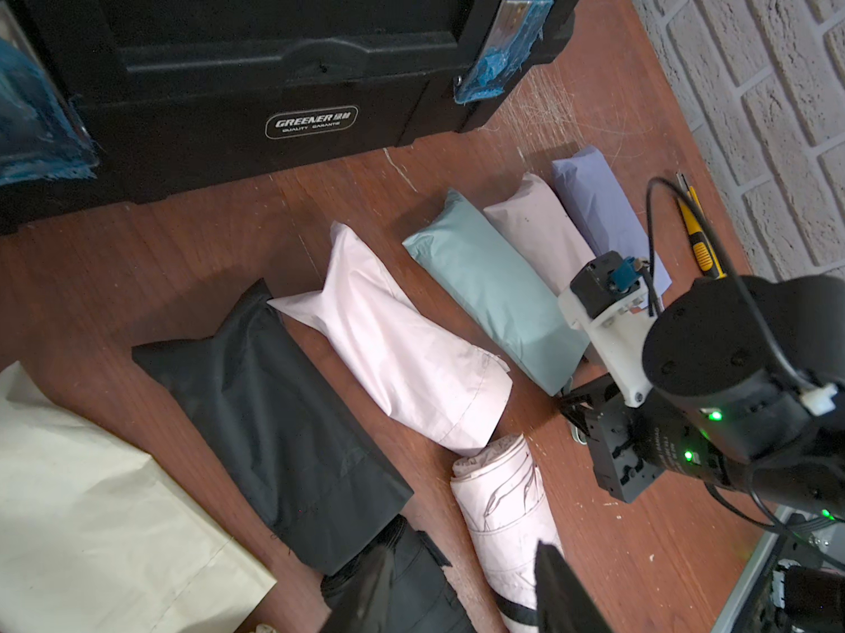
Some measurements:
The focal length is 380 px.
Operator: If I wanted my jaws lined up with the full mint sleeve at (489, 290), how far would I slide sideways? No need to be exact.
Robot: right by 0.02 m
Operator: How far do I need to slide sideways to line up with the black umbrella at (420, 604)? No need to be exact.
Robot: left by 0.03 m
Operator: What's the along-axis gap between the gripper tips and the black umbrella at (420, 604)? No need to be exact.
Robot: 0.07 m
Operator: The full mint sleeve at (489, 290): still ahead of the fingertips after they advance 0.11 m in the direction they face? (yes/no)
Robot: yes
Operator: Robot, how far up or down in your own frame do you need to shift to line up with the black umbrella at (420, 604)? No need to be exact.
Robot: down by 0.14 m
